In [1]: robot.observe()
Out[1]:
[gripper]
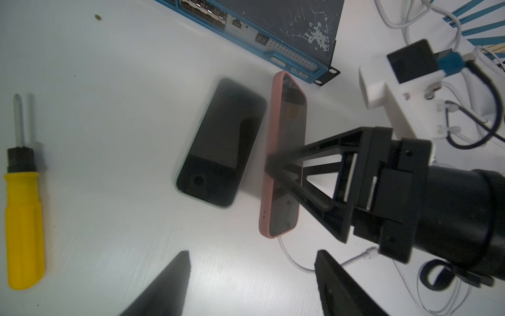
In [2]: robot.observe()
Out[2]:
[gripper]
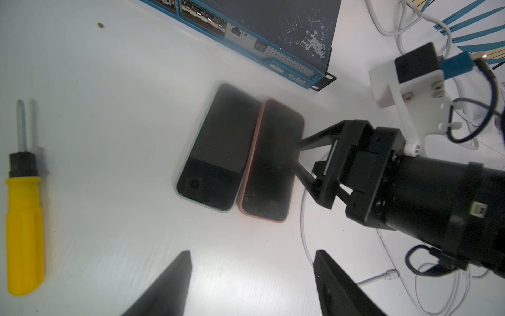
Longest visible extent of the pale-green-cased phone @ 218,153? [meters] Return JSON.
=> {"result_m": 0.15}
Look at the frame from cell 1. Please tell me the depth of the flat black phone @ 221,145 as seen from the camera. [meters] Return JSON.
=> {"result_m": 0.22}
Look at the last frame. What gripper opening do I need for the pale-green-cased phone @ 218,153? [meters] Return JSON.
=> {"result_m": 0.07}
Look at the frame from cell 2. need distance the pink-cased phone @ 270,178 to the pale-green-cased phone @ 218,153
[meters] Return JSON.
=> {"result_m": 0.07}
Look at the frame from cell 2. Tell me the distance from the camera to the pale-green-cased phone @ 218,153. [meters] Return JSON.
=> {"result_m": 0.22}
